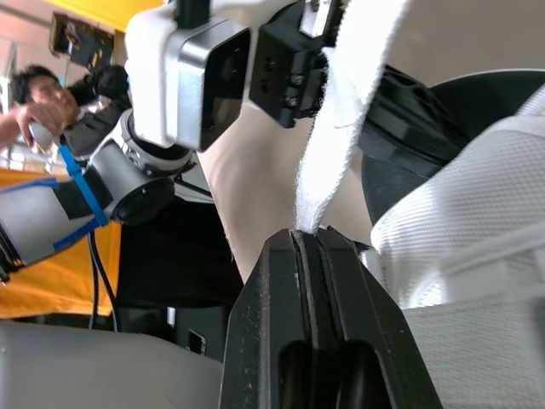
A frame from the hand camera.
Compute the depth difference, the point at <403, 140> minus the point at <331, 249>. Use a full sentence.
From the camera, the point at <403, 140> is more distant than the point at <331, 249> by 55 millimetres.
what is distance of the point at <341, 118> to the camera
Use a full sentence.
Seen from the camera, the point at <341, 118> lies at a depth of 74 millimetres.
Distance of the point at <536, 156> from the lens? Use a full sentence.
By my estimate, the point at <536, 156> is 94 millimetres from the camera.
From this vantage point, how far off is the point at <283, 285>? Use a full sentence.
The z-distance from the camera to the point at <283, 285> is 64 millimetres.
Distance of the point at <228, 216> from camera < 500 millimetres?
yes
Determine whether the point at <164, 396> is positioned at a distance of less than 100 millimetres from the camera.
no
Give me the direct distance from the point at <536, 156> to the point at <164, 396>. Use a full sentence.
The real-world distance between the point at <536, 156> and the point at <164, 396> is approximately 263 millimetres.
